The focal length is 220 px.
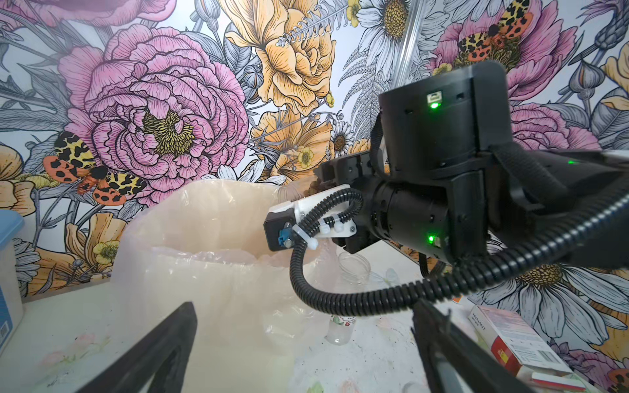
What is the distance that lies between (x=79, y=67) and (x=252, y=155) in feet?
1.144

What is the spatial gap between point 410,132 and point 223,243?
0.354 meters

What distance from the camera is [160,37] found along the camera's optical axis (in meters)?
0.421

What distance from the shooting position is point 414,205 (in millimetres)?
174

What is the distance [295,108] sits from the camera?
0.637 metres

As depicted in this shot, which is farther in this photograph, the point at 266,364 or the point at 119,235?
the point at 119,235

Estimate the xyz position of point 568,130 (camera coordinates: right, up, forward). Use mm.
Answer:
(594, 127, 502)

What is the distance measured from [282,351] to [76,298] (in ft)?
1.530

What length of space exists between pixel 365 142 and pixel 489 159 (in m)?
0.739

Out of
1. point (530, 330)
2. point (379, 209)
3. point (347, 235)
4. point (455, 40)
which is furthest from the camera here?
point (455, 40)

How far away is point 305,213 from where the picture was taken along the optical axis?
21.5 centimetres

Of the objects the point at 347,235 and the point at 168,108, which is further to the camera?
the point at 168,108

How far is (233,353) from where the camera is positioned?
224 millimetres

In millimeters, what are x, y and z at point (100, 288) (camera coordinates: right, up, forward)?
(-430, -190, 456)

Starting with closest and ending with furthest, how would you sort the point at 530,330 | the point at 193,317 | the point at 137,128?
the point at 193,317
the point at 137,128
the point at 530,330

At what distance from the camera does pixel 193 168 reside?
536 mm

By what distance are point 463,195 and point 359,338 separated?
1.365 ft

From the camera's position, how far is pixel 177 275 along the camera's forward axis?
193 mm

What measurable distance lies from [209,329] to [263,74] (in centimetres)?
52.5

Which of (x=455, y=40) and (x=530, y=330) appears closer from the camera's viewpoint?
(x=530, y=330)

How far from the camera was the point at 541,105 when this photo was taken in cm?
53.3

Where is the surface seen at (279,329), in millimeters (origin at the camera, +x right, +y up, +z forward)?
(-27, -127, 214)

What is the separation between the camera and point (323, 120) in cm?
70.5
